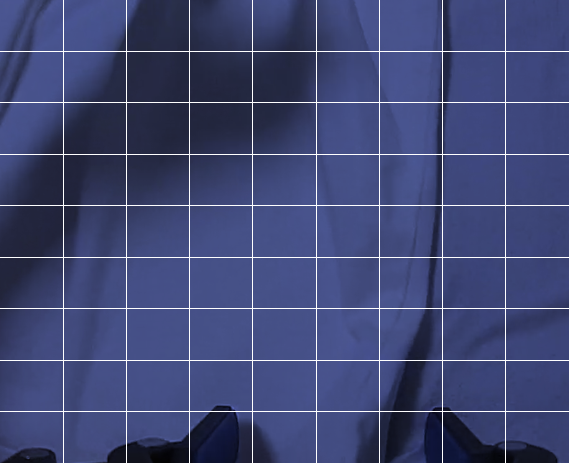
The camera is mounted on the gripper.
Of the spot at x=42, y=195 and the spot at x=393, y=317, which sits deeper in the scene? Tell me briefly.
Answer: Farther: the spot at x=42, y=195
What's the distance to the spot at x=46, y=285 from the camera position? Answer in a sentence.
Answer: Its depth is about 0.231 m.
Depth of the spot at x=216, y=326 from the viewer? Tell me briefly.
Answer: Approximately 0.194 m.
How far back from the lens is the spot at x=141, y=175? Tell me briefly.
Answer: About 0.234 m from the camera.
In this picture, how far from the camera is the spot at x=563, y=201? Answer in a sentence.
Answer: The depth is 0.170 m.
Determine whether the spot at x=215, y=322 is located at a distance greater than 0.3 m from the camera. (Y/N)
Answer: N
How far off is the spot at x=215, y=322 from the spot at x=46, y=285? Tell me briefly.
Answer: Just about 0.093 m.
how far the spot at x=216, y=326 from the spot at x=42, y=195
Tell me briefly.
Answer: Close to 0.128 m.
